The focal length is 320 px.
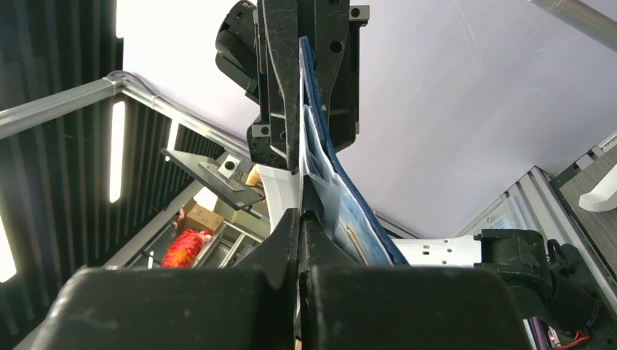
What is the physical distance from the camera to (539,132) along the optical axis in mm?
584

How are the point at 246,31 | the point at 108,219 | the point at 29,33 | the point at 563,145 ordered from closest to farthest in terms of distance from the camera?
the point at 246,31, the point at 563,145, the point at 29,33, the point at 108,219

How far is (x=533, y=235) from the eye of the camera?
380 mm

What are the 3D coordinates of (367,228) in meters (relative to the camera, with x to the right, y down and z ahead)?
(0.024, 0.019, 0.120)

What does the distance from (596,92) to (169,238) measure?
4.507 m

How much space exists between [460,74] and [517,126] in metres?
0.151

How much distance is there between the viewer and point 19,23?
166.4cm

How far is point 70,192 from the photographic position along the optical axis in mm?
2694

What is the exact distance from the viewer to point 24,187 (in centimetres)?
225.7

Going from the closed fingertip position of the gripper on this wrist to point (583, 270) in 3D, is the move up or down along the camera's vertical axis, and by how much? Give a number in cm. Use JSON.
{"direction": "down", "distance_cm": 10.4}

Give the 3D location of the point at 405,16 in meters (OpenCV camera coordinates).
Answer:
(0.176, -0.283, 0.544)

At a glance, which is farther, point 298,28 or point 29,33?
point 29,33

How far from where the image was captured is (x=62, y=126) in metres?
2.283

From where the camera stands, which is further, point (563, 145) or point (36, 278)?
point (36, 278)

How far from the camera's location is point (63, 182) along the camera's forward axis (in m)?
2.568

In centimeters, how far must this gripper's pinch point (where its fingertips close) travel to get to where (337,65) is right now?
9.2

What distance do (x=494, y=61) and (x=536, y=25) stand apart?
0.074 metres

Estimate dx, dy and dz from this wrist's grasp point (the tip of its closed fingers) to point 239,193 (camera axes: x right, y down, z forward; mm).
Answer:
(-148, 16, 583)

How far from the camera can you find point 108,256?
12.534 ft

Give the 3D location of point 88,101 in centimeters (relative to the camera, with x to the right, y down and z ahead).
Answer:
(-48.7, -17.3, 70.1)

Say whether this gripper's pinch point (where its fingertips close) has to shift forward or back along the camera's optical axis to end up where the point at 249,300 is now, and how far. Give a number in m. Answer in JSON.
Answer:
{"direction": "back", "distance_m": 0.112}

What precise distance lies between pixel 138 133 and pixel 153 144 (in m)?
0.364

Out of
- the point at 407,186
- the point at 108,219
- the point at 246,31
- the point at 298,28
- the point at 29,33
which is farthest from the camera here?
the point at 108,219

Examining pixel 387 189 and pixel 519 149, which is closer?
pixel 519 149

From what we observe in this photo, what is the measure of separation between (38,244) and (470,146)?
3.349m

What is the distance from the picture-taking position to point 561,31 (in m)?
0.496

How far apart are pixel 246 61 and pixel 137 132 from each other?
328.6 cm
